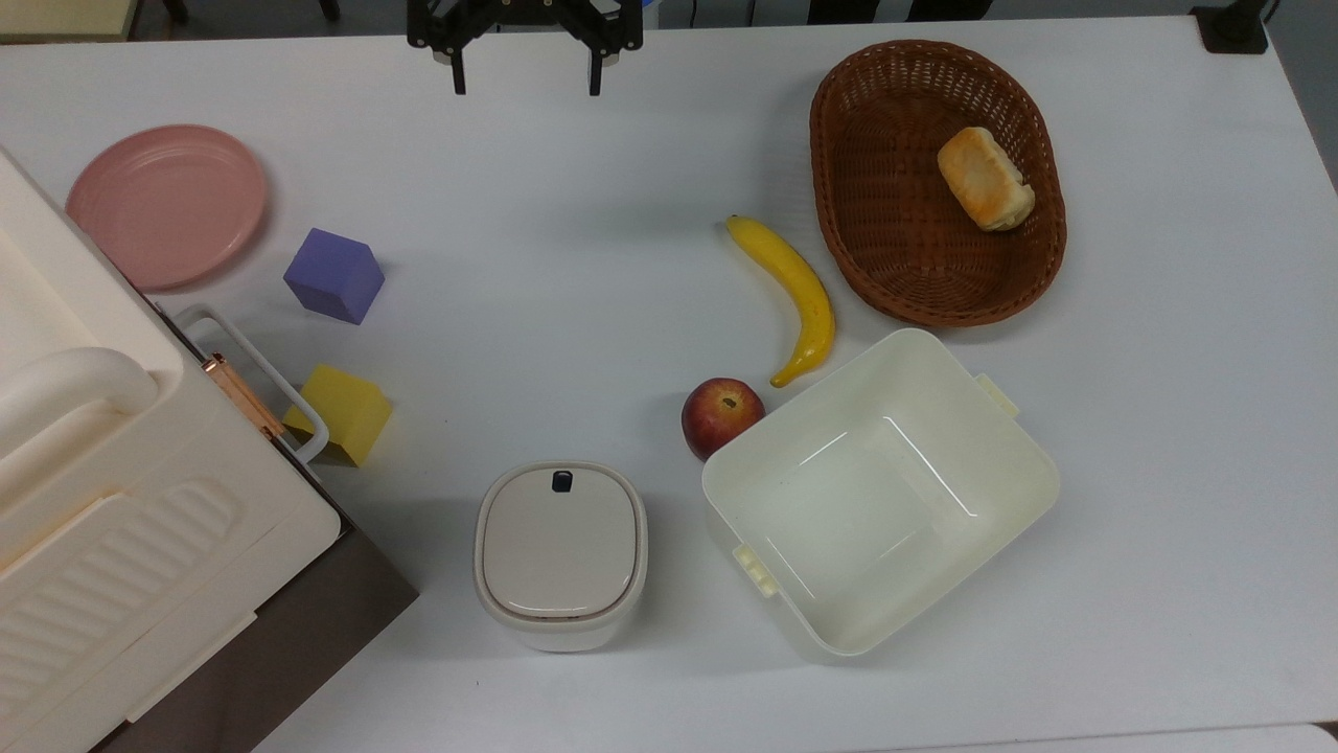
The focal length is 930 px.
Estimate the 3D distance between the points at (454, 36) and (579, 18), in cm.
8.1
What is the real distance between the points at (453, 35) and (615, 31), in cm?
10.4
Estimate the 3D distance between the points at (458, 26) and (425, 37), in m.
0.023
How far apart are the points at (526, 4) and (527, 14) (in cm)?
0.8
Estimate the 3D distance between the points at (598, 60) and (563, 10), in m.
0.053
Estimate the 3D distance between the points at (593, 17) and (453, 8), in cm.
8.9
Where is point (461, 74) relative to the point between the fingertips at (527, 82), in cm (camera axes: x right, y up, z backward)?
-4.1, -0.2, 2.2
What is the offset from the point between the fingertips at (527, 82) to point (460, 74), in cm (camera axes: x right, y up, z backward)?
-4.2, -0.2, 2.2
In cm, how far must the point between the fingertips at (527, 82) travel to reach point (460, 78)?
4.8
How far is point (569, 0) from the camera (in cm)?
57.7
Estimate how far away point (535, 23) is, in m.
0.591
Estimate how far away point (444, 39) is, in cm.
59.4
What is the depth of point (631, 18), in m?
0.593
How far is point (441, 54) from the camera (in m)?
0.612
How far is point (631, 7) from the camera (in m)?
0.586
